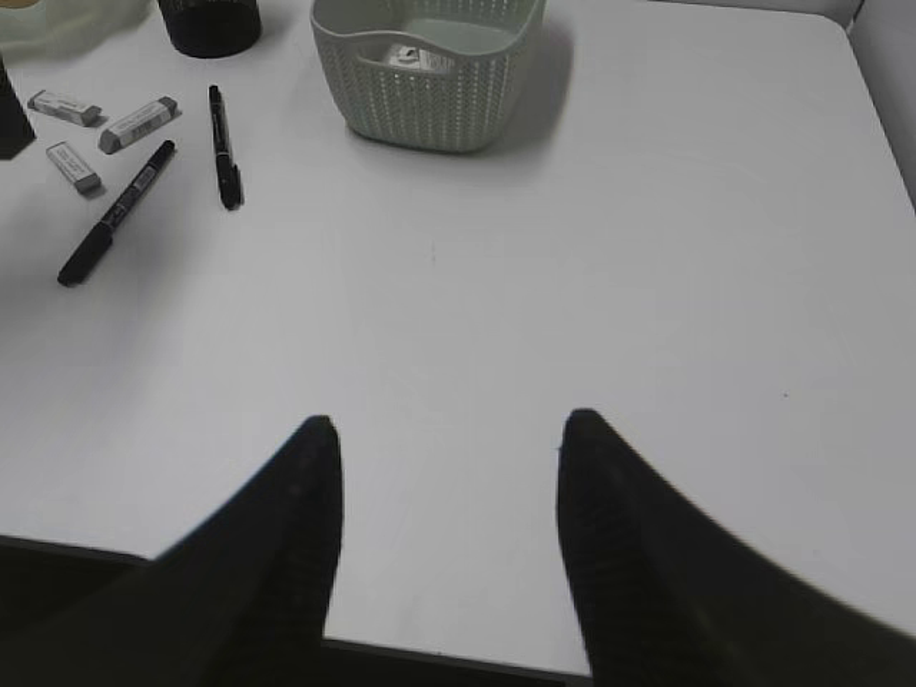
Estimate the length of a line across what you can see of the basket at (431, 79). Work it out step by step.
True span ≈ 13.9 cm
Edge pixels: (325, 77), (525, 77)
Span in pixels = 525 − 325 = 200 px
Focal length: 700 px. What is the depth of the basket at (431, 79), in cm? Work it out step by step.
Depth = focal length × true span / span in pixels = 700 × 13.9 / 200 = 48.6 cm
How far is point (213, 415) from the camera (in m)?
0.379
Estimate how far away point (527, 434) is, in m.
0.372
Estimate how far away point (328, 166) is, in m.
0.506
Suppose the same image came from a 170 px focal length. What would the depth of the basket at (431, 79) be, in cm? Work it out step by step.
Depth = focal length × true span / span in pixels = 170 × 13.9 / 200 = 11.8 cm
